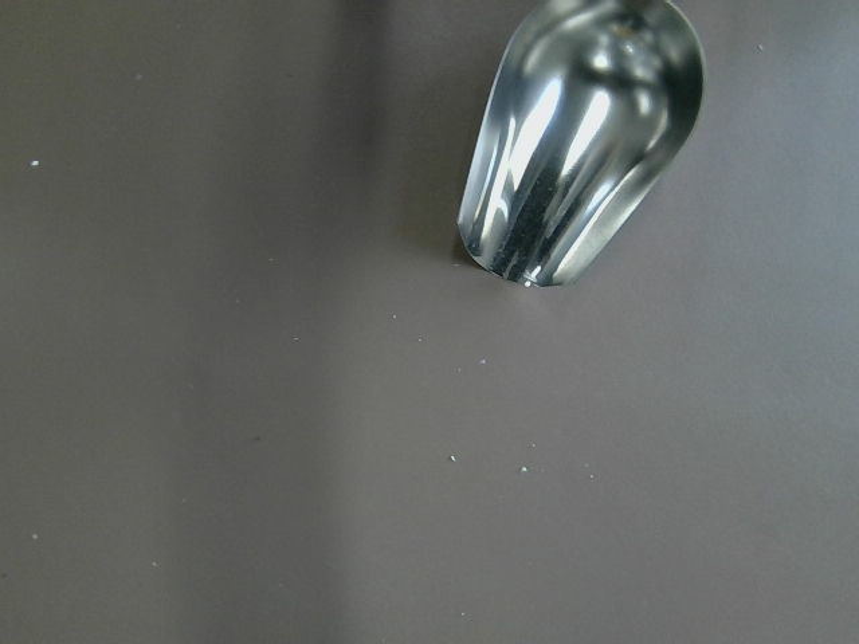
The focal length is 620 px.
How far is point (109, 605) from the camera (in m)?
0.335
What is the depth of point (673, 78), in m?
0.294
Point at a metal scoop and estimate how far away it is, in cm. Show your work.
Position in the image: (595, 99)
Edge pixels: (487, 107), (664, 166)
Apparent size = √((664 − 487)² + (166 − 107)²) = 187 px
True size ≈ 9.1 cm
Depth = focal length × true size ÷ apparent size = 620 × 9.1 ÷ 187 = 30.2 cm
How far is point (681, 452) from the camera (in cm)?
34.2
